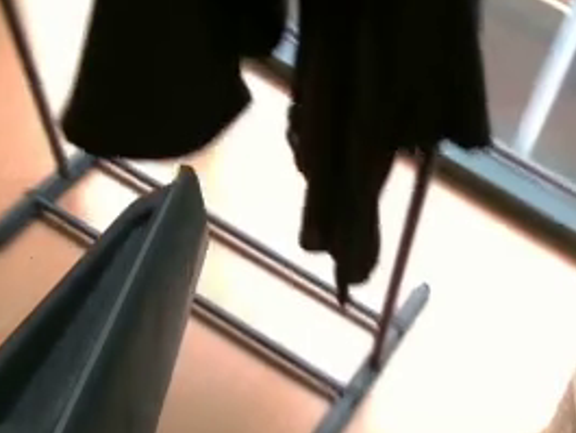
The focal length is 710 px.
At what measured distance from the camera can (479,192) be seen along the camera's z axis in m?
1.444

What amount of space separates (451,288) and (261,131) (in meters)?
0.520

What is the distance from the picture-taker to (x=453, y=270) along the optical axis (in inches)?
53.19

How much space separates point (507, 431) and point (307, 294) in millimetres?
446

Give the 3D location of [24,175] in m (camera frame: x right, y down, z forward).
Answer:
(-0.499, -0.078, 1.470)

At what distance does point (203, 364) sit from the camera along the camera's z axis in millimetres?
1268

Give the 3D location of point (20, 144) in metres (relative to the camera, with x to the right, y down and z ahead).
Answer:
(-0.519, -0.140, 1.506)

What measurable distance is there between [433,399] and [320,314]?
26.1cm

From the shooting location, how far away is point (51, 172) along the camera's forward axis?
4.821ft

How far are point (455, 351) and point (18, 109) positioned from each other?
1015mm

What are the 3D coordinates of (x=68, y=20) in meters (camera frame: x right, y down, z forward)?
(-0.478, -0.436, 1.682)

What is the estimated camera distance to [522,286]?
1.332 meters

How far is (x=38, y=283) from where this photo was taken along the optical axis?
1347mm

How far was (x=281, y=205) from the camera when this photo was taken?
4.644ft

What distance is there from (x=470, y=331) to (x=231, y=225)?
1.654 ft

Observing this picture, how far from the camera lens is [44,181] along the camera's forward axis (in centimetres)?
145.3

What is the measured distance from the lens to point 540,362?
1.252 meters

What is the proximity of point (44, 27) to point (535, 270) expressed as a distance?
3.933 ft
